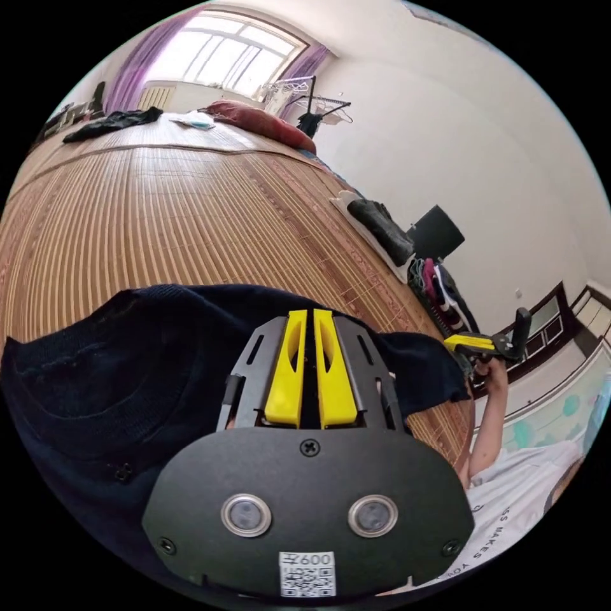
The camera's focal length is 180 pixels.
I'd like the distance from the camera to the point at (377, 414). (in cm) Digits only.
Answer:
6.1
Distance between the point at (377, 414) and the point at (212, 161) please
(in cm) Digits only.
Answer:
58.0
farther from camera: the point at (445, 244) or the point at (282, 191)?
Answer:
point at (445, 244)
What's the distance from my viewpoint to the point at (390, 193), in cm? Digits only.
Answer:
234.0
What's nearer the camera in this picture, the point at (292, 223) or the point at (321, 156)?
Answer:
point at (292, 223)
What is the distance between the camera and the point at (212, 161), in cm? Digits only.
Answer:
33.3
